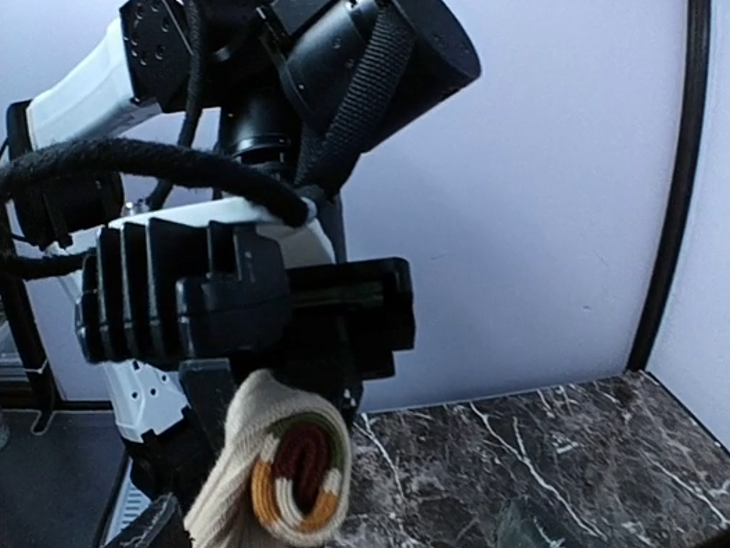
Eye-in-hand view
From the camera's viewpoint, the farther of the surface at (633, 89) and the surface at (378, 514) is the surface at (633, 89).
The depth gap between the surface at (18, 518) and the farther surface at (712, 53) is fourteen centimetres.
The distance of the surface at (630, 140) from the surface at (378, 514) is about sixty-three centimetres.
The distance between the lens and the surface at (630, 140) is sixty-three centimetres.
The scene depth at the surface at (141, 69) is twenty centimetres.
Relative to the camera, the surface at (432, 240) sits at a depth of sixty-three centimetres.
